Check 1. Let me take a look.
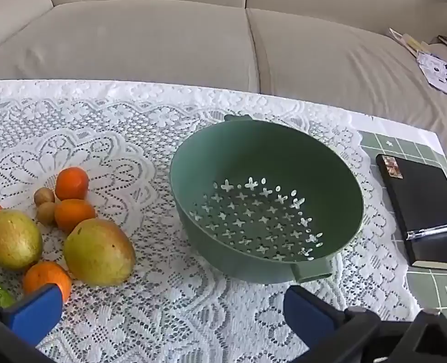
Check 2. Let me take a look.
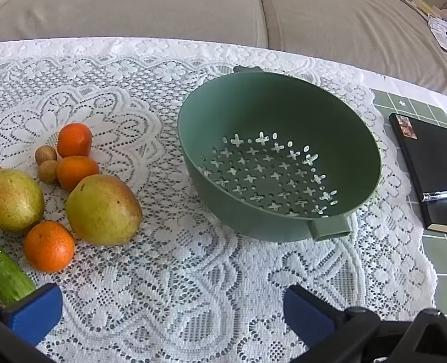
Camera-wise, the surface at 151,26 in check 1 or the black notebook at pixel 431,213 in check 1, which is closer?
the black notebook at pixel 431,213 in check 1
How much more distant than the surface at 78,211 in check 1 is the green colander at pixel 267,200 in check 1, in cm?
approx. 9.2 centimeters
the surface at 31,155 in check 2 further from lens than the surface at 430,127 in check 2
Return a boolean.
false
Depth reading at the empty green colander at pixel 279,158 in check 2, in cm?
approx. 40.4 centimeters
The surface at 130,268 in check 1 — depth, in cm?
approx. 30.0 centimeters
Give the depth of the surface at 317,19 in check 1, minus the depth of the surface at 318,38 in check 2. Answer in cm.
41.4 centimeters
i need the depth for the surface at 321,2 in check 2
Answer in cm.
approx. 79.4 centimeters
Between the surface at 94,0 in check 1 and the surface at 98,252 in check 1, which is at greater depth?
the surface at 94,0 in check 1
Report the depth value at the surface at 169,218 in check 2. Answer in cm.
approx. 33.4 centimeters
